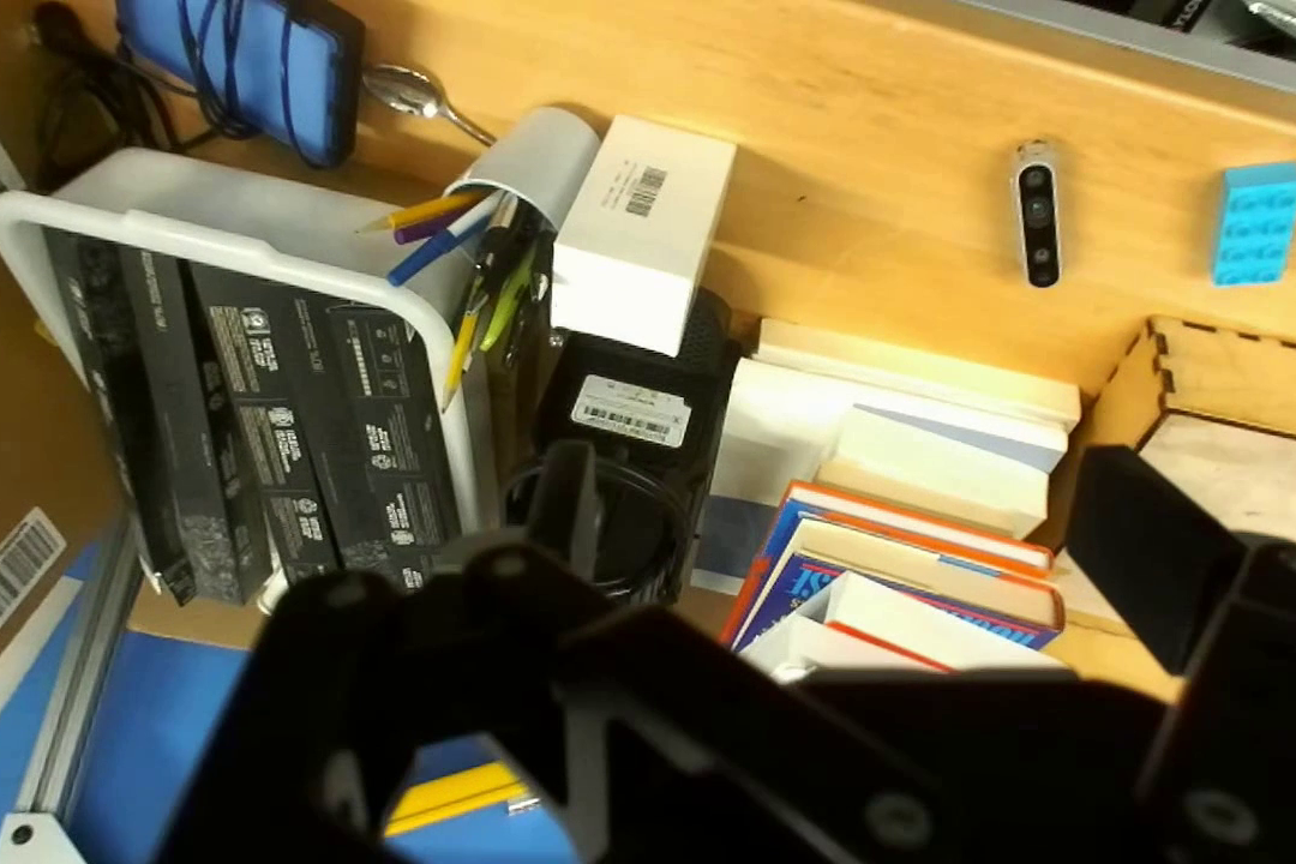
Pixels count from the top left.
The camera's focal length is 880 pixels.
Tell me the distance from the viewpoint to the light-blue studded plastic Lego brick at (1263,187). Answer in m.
0.460 m or so.
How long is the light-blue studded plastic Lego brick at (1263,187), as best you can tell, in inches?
Around 2.6 in long.
